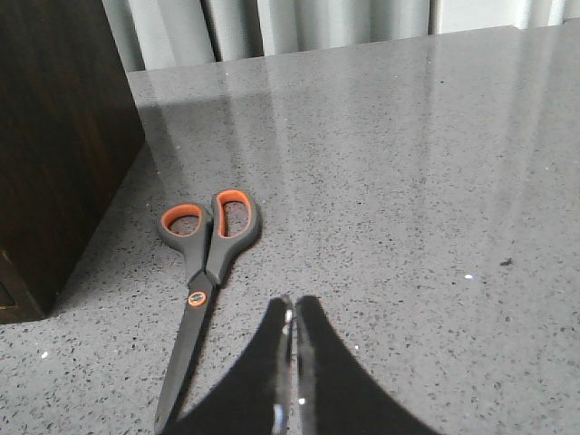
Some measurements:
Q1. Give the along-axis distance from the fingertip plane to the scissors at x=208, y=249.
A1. 0.180 m.

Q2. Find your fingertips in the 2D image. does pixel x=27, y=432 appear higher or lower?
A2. Lower.

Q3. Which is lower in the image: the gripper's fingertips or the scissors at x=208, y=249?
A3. The gripper's fingertips.

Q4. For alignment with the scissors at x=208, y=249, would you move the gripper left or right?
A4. Left.

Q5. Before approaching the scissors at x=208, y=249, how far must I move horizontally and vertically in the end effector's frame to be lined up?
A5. Left 0.057 m, then down 0.064 m.

